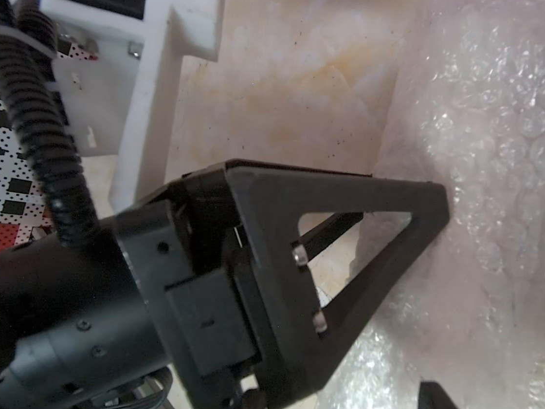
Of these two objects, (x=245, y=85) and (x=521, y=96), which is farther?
(x=245, y=85)

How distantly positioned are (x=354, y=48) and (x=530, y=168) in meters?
0.161

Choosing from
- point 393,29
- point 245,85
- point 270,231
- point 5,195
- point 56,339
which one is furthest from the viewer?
point 5,195

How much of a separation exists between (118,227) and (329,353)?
70mm

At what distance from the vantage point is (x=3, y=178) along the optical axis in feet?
1.708

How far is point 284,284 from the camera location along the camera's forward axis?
0.096 m

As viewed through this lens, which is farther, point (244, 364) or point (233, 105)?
point (233, 105)

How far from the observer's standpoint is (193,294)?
0.095 metres

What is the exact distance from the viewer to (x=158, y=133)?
12.0 centimetres

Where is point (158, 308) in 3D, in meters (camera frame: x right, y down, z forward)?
(-0.030, 0.027, 0.095)

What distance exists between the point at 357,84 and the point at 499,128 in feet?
0.433

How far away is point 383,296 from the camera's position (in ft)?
0.375

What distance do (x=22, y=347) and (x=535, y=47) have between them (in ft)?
0.621

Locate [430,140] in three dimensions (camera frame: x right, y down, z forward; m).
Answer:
(0.065, -0.025, 0.125)

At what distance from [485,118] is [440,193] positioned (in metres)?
0.031

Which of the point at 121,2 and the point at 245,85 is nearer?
the point at 121,2

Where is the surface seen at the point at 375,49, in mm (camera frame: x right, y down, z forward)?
(71, -98, 219)

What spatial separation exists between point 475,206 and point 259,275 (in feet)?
0.270

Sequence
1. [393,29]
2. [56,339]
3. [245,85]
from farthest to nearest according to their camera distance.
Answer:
[245,85], [393,29], [56,339]

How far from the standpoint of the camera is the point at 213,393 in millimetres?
99

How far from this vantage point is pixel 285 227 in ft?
0.317

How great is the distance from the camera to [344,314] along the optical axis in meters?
0.108

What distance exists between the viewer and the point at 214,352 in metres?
0.097
